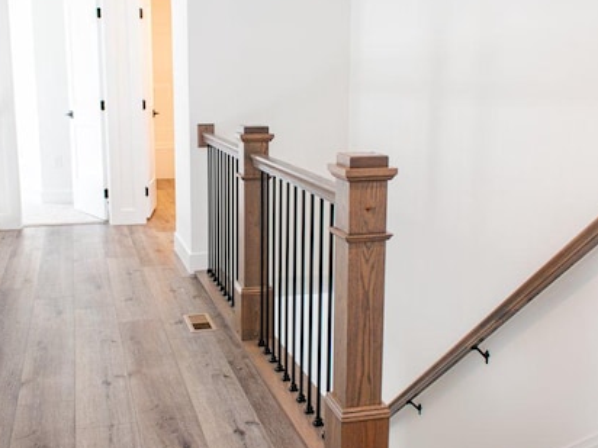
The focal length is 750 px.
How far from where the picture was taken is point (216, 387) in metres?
3.16

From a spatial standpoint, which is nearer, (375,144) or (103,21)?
(375,144)

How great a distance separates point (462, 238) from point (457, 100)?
0.72 meters

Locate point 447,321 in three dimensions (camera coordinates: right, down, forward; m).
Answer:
(0.81, 0.53, 4.15)

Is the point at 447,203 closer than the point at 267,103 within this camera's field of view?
Yes

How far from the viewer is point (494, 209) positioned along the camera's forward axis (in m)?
3.70

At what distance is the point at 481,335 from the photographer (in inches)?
132

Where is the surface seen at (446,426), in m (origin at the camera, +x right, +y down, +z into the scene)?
(0.79, 1.09, 4.08)

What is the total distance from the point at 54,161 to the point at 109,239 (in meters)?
2.10

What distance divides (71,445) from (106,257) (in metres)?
2.89

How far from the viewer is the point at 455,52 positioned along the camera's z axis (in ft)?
13.1

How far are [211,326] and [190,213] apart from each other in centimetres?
131

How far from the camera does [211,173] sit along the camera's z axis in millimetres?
4724

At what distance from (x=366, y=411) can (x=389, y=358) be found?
8.19ft

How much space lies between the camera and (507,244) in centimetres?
361

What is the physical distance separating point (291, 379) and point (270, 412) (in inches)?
13.1

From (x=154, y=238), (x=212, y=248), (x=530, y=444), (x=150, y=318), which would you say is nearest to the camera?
(x=530, y=444)

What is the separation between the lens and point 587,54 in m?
3.05

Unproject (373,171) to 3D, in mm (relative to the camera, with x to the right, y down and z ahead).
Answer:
(217, -152, 2202)

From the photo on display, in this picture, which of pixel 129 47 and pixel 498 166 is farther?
pixel 129 47

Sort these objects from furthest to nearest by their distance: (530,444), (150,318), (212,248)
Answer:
(212,248), (150,318), (530,444)

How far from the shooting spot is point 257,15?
16.3 ft

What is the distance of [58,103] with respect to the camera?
24.7 ft
